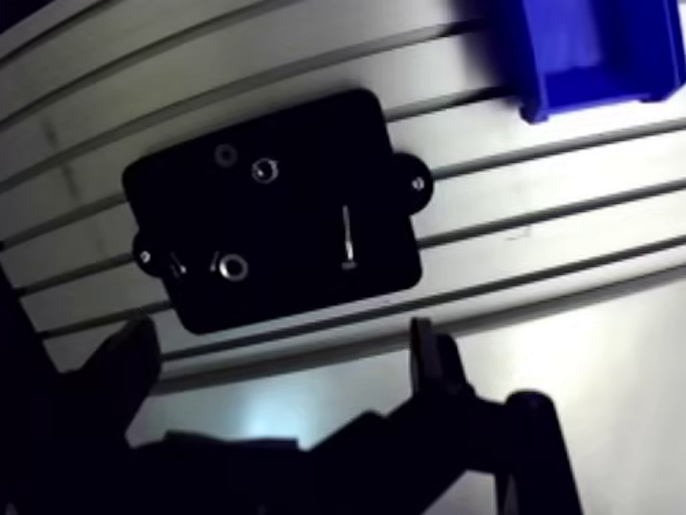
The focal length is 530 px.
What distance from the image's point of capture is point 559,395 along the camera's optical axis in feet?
1.410

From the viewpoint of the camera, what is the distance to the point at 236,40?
1.120 ft

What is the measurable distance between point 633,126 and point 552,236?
4.24 inches

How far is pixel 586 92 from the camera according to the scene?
30.9 centimetres

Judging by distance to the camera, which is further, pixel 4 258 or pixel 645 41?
pixel 4 258

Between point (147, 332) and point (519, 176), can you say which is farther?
point (519, 176)

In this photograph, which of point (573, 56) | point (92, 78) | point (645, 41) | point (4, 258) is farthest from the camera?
point (4, 258)

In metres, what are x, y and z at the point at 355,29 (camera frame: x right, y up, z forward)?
(0.007, 0.155, 0.333)

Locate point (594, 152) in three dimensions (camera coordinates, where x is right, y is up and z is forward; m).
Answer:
(0.186, 0.079, 0.353)

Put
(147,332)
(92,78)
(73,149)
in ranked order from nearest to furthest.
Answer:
(147,332) → (92,78) → (73,149)

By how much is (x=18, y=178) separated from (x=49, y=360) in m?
0.189

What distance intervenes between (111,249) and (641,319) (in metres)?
0.455

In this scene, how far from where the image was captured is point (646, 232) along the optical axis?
14.70 inches

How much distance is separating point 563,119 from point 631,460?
0.365 m

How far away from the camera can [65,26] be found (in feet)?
1.140

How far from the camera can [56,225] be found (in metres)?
0.416

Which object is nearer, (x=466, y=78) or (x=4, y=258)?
(x=466, y=78)

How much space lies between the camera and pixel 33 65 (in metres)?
0.353

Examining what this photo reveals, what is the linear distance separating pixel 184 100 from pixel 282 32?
0.292ft

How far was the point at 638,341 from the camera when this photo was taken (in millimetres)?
403

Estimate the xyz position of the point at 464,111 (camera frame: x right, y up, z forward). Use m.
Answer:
(0.084, 0.102, 0.351)

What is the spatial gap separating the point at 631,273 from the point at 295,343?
0.291 m

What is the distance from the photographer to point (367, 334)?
433mm
